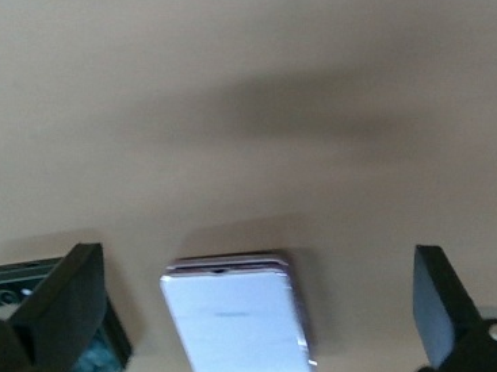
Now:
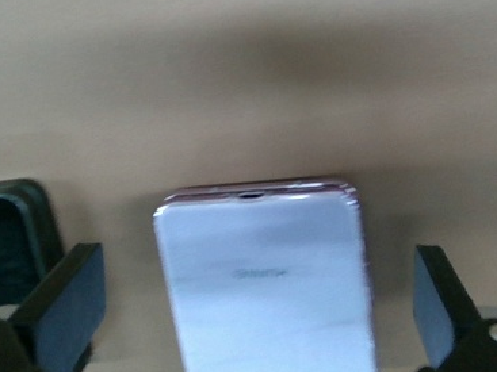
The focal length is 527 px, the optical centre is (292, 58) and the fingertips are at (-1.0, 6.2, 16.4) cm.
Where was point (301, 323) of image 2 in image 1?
[260, 341]
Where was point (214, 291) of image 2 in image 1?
[204, 324]
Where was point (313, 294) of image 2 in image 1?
[266, 326]
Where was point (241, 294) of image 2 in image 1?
[222, 327]
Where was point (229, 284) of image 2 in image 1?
[213, 321]
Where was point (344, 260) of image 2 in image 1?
[283, 308]
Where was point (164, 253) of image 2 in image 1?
[170, 303]
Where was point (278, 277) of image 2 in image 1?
[243, 317]
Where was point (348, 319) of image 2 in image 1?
[289, 338]
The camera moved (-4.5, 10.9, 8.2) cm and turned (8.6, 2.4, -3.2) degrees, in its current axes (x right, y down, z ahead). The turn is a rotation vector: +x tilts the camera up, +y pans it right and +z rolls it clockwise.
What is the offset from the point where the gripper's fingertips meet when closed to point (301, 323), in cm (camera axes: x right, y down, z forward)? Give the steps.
Same point in image 1: (260, 341)
Lens distortion: small
Without the rotation = (260, 341) rotated by (-8.6, -2.4, 3.2) degrees = (214, 451)
Shift in y = 451 - 323 = 128 px
Pixels from centre = 451 - 58 = 393 px
Depth = (focal length · move down - pixels from centre · move ahead) / shift = (527 · 10.9 - 393 · 8.2) / 128 = (5744.3 - 3222.6) / 128 = 2521.7 / 128 = 19.7 cm
Right of the camera = (x - centre x) · depth / focal length = (301 - 292) · 19.7 / 527 = 0.3 cm
Down from the camera = (y - centre y) · depth / focal length = (323 - 58) · 19.7 / 527 = 9.9 cm
From the fingertips = (right, down, depth) - fingertips = (0.3, 9.9, 19.7) - (-1.0, 6.2, 16.4) = (1.3, 3.7, 3.3) cm
Between the fingers? no
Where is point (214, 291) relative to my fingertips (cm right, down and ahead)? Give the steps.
Same point in image 1: (204, 324)
Lens distortion: small
Without the rotation = (204, 324) rotated by (-8.6, -2.4, 3.2) degrees = (153, 429)
Shift in y = 429 - 291 = 138 px
Pixels from centre = 429 - 58 = 371 px
Depth = (focal length · move down - pixels from centre · move ahead) / shift = (527 · 10.9 - 371 · 8.2) / 138 = (5744.3 - 3042.2) / 138 = 2702.1 / 138 = 19.6 cm
Right of the camera = (x - centre x) · depth / focal length = (214 - 292) · 19.6 / 527 = -2.9 cm
Down from the camera = (y - centre y) · depth / focal length = (291 - 58) · 19.6 / 527 = 8.7 cm
From the fingertips = (right, down, depth) - fingertips = (-2.9, 8.7, 19.6) - (-1.0, 6.2, 16.4) = (-1.9, 2.5, 3.2) cm
Between the fingers? no
